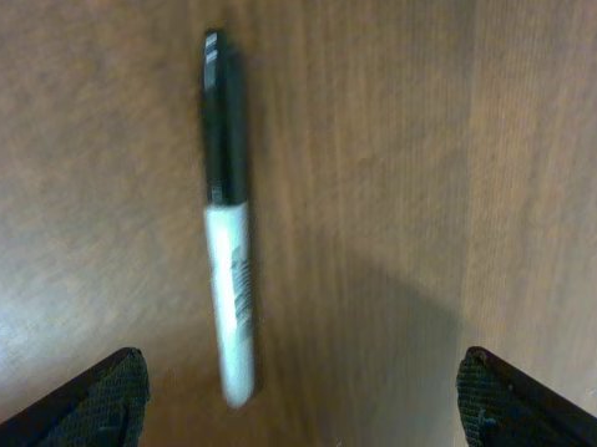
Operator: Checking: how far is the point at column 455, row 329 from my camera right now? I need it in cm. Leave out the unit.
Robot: 21.3
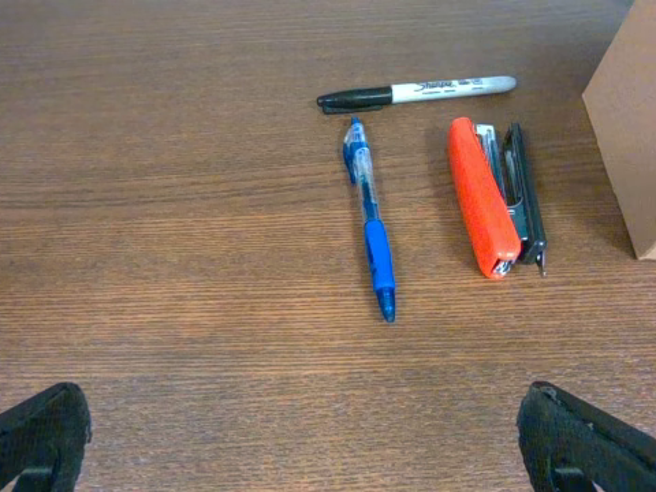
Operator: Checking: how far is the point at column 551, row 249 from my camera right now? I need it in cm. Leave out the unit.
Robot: 24.1
